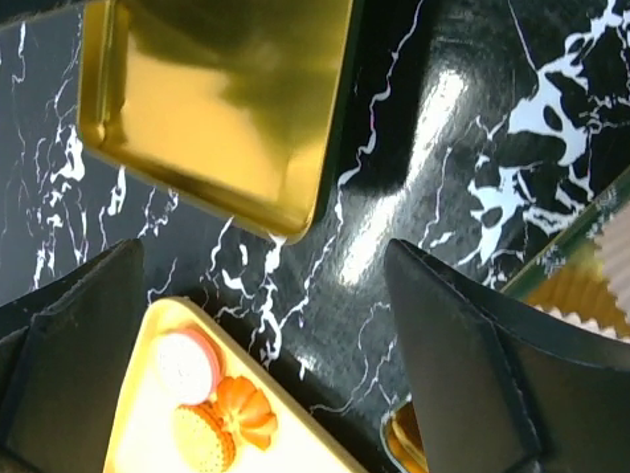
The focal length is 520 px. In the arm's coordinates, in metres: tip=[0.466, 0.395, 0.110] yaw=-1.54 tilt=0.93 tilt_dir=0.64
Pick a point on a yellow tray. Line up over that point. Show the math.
Yellow tray: at (220, 45)
Where the gripper would land: (400, 197)
Gap right in the image ~ -0.086 m
Gap up in the image ~ 0.069 m
Image right, in the arm's axes = (cos(yaw), sin(yaw)) = (cos(-1.54), sin(-1.54)) = (0.031, -1.000)
Image up, in the arm's axes = (-sin(yaw), cos(yaw)) = (1.000, 0.031)
Move = gap right * image right + gap up * image up = -0.086 * (0.031, -1.000) + 0.069 * (1.000, 0.031) = (0.066, 0.088) m
New position = tip + move = (0.466, 0.395) + (0.066, 0.088) = (0.532, 0.483) m
Distance to move = sqrt(0.066**2 + 0.088**2) = 0.110 m
Lined up already (within 0.02 m)? 0.110 >= 0.02, so no
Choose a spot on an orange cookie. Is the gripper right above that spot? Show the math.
Orange cookie: at (205, 447)
Where the gripper would land: (400, 197)
Gap right in the image ~ -0.119 m
Gap up in the image ~ -0.167 m
Image right, in the arm's axes = (cos(yaw), sin(yaw)) = (cos(-1.54), sin(-1.54)) = (0.031, -1.000)
Image up, in the arm's axes = (-sin(yaw), cos(yaw)) = (1.000, 0.031)
Move = gap right * image right + gap up * image up = -0.119 * (0.031, -1.000) + (-0.167) * (1.000, 0.031) = (-0.171, 0.114) m
New position = tip + move = (0.466, 0.395) + (-0.171, 0.114) = (0.295, 0.509) m
Distance to move = sqrt((-0.171)**2 + 0.114**2) = 0.206 m
Lined up (within 0.02 m)? 0.206 >= 0.02, so no
